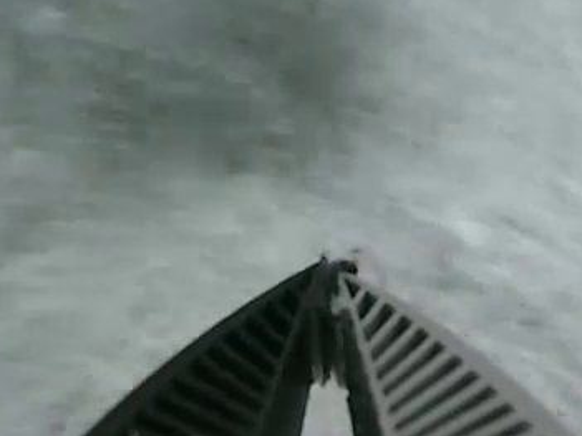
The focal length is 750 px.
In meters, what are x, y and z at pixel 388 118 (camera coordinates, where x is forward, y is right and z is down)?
(0.152, 0.020, -0.021)

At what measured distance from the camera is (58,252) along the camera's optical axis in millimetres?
149

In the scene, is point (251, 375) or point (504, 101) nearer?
point (251, 375)

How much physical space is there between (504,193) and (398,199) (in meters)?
0.02

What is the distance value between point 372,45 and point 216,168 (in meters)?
0.04

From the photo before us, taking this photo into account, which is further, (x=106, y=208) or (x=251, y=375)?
(x=106, y=208)

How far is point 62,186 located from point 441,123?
7.7 cm

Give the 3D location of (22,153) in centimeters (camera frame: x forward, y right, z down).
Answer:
(14.8, -5.1, -1.3)

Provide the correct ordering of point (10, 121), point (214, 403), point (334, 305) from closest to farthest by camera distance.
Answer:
point (214, 403) → point (334, 305) → point (10, 121)

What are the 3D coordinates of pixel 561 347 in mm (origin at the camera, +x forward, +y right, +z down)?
(154, 57, 27)

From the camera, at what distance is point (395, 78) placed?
0.15 metres

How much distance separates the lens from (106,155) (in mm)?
149

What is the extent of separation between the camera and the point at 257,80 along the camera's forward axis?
151 mm

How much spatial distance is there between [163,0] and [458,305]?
8.6cm

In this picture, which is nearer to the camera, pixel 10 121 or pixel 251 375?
pixel 251 375

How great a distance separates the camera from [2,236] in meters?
0.15

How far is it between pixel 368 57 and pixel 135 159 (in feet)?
0.17

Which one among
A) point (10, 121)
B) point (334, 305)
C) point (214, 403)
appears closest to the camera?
point (214, 403)

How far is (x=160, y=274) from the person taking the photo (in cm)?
15.0

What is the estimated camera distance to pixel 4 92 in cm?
14.8

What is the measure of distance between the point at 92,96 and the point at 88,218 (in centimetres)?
2.4

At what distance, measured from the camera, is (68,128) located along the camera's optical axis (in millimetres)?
149

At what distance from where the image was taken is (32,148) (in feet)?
0.49
